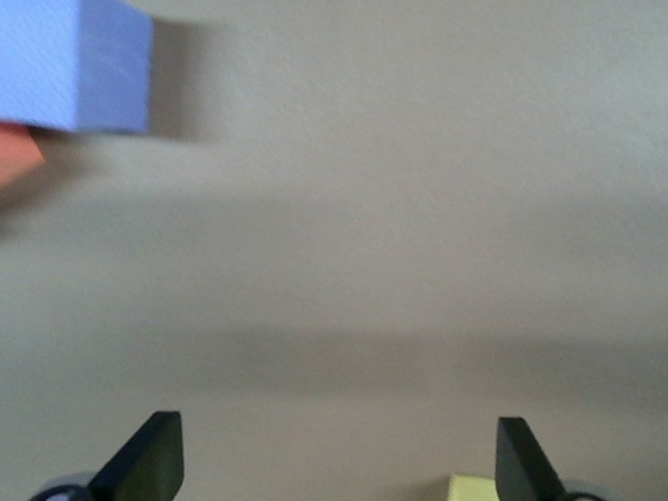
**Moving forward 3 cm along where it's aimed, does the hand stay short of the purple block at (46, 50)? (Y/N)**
Y

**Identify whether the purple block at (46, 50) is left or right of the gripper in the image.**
Left, no doubt.

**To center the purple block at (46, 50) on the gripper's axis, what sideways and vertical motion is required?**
It's 12.3 cm to the left and 13.5 cm up.

